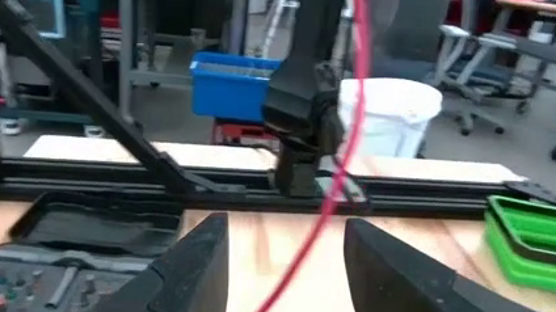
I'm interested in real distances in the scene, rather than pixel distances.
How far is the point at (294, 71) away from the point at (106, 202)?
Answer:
Roughly 25.2 cm
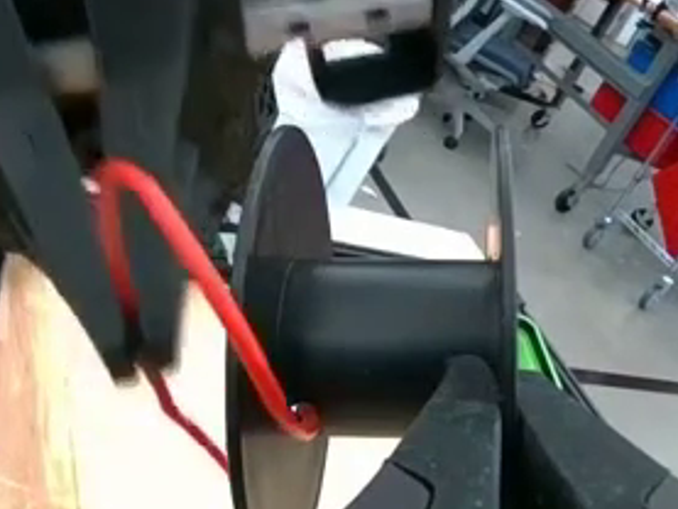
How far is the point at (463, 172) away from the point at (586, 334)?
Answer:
Roughly 108.5 cm
